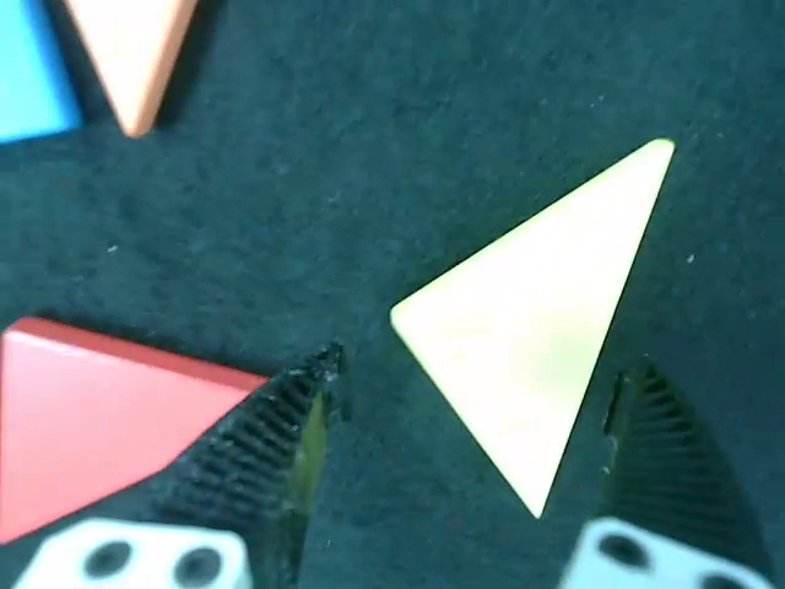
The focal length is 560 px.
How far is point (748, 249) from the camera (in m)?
0.125
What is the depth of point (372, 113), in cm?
11.3
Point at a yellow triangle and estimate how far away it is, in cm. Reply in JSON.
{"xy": [540, 282], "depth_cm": 12.4}
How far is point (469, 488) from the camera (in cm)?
15.0
